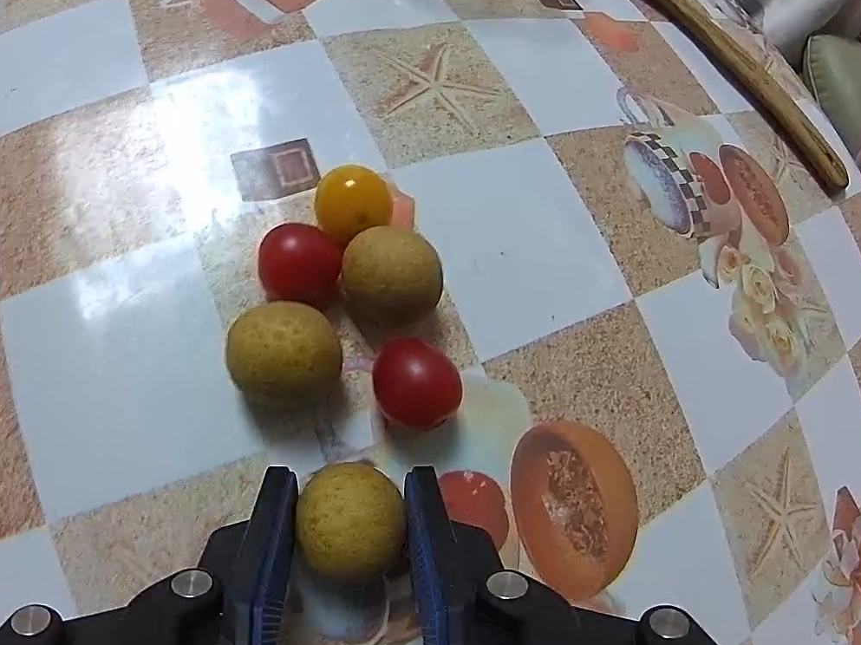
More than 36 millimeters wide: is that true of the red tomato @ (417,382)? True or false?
False

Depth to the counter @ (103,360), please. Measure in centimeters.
About 13.4 centimeters.

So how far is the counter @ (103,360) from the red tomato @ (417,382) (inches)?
I get 3.3 inches.

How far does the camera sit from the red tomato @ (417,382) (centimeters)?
About 12.4 centimeters.

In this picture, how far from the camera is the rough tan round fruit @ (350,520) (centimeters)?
About 10.6 centimeters from the camera.

